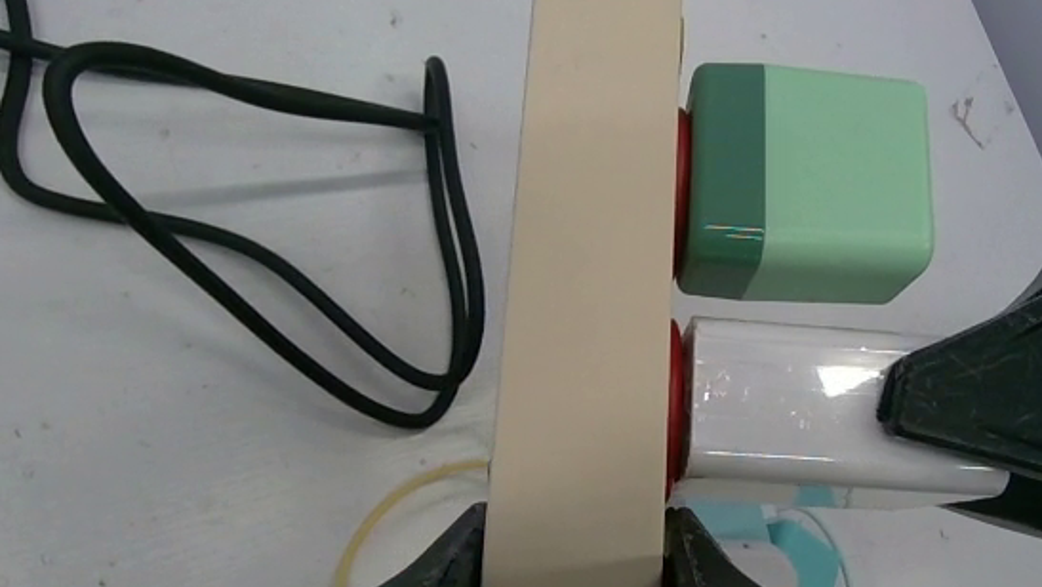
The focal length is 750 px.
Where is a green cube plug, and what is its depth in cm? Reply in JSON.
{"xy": [810, 162], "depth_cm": 13.2}
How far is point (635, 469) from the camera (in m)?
0.12
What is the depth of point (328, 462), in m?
0.30
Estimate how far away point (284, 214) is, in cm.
31.6
